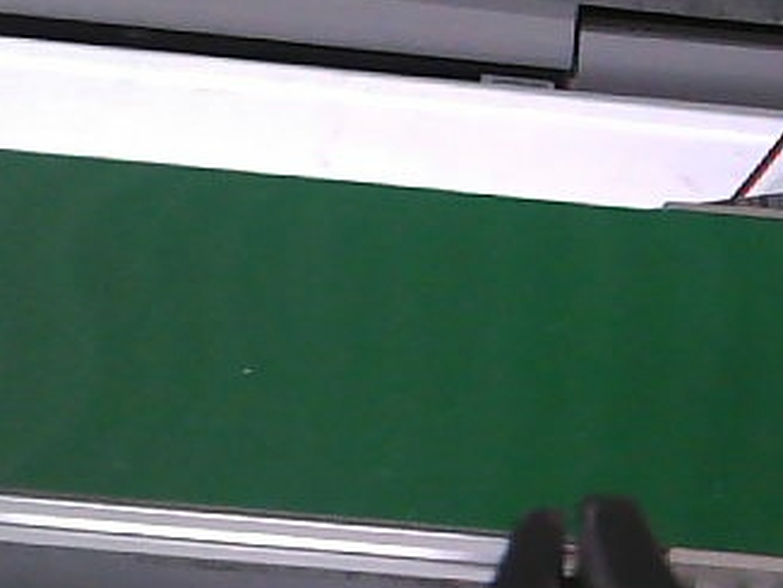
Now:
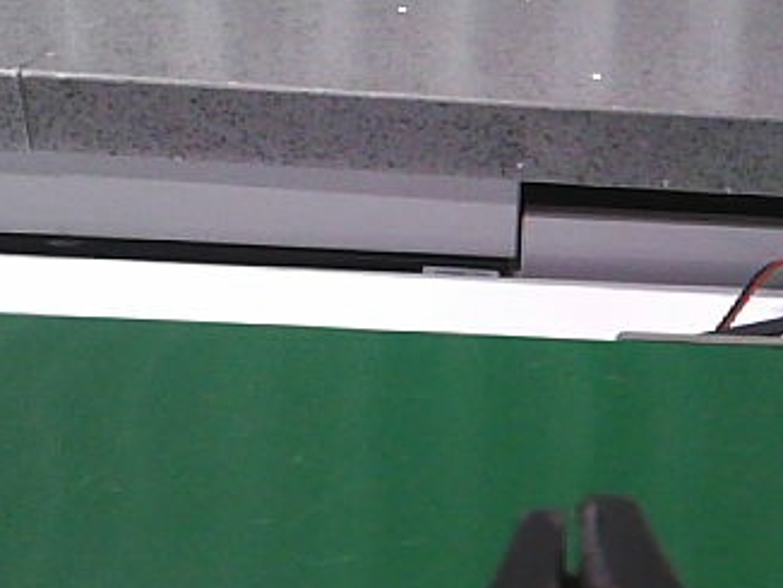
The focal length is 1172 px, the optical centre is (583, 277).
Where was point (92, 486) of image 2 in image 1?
[204, 343]
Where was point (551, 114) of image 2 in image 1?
out of view
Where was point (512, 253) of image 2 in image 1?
[569, 65]
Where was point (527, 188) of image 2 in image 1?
[585, 9]
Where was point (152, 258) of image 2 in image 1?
[224, 54]
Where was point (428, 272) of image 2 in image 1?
[486, 81]
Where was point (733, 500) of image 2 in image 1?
[758, 382]
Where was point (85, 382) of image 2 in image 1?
[187, 234]
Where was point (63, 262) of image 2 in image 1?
[142, 58]
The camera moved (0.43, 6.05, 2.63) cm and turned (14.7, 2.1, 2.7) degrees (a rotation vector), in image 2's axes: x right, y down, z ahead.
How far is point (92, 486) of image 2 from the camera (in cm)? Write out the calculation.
Same point in image 1: (204, 343)
Lens distortion: small
With the camera's turn undone = (204, 343) rotated by (-14.7, -2.1, -2.7) degrees = (146, 680)
Disparity in y = 680 - 486 = 194 px
Pixels from centre = 680 - 277 = 403 px
Depth = (focal length * move down - pixels from centre * move ahead) / disparity = (1172 * 6.05 - 403 * 2.63) / 194 = (7090.6 - 1059.89) / 194 = 6030.71 / 194 = 31.1 cm
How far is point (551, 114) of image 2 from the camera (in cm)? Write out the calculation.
Same point in image 1: out of view, so can't triangulate
Depth by eye ≈ 52.7 cm
